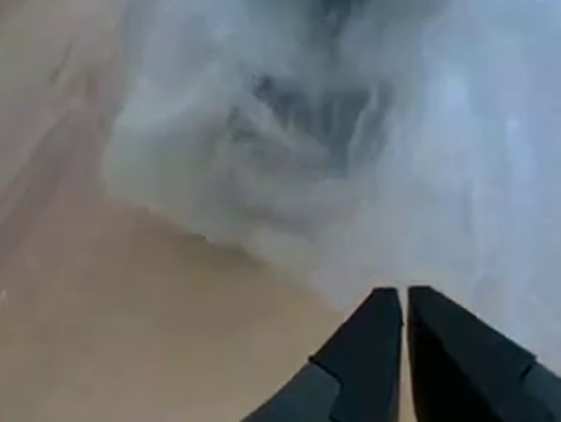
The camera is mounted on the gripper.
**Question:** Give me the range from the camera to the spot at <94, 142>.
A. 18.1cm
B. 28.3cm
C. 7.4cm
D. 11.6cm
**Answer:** B

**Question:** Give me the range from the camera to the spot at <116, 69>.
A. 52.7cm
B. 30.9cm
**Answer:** B

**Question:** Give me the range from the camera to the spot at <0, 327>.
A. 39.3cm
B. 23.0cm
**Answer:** B

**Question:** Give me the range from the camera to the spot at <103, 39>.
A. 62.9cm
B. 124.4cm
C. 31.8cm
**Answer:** C

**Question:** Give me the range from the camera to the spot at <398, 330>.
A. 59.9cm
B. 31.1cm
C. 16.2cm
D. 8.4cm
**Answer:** D

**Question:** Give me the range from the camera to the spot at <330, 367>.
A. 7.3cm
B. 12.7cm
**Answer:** A

